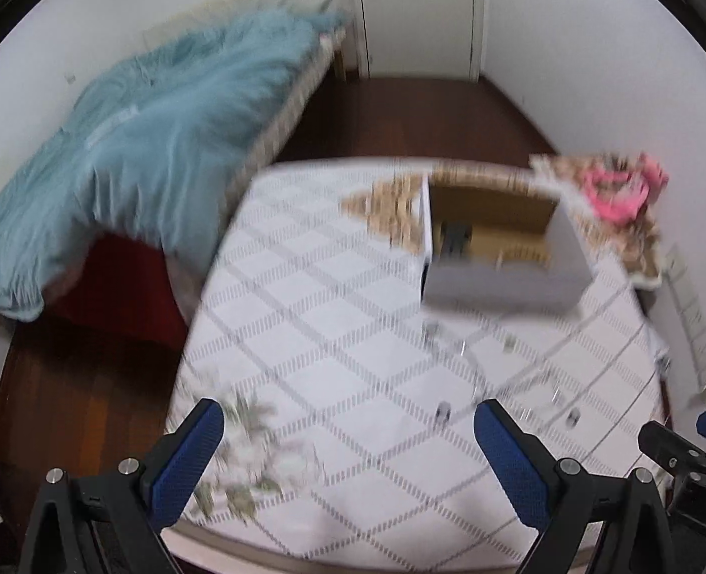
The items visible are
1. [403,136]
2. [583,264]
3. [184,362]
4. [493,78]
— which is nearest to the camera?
[583,264]

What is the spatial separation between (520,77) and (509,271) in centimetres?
184.3

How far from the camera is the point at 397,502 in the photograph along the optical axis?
20.6cm

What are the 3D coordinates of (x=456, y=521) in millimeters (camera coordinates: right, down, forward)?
(89, 193, 190)

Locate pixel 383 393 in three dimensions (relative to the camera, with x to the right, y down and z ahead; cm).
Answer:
(2.8, 9.5, 26.3)

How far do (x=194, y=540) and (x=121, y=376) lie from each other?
83.1 cm

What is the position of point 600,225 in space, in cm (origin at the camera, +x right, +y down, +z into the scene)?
(39.3, -10.8, 36.4)

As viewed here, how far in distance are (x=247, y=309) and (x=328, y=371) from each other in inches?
4.63

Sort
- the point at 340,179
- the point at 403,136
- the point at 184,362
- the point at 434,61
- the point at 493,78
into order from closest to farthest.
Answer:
1. the point at 184,362
2. the point at 340,179
3. the point at 403,136
4. the point at 493,78
5. the point at 434,61

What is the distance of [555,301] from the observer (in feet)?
0.909

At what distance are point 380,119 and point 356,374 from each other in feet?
5.096

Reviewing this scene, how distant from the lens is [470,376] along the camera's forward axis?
264 mm

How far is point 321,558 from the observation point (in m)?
0.180

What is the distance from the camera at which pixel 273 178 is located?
46.4 centimetres

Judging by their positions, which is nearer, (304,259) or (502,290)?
(502,290)

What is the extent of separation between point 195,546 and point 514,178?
2.093 ft

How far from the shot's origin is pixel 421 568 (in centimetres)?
16.8

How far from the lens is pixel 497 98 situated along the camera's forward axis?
1.676 meters

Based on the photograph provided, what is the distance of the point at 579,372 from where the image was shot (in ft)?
0.818

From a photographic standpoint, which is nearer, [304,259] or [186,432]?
[186,432]

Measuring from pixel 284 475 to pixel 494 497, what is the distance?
7.37 inches

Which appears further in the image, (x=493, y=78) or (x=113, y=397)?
(x=493, y=78)

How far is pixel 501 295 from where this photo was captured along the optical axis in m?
0.283
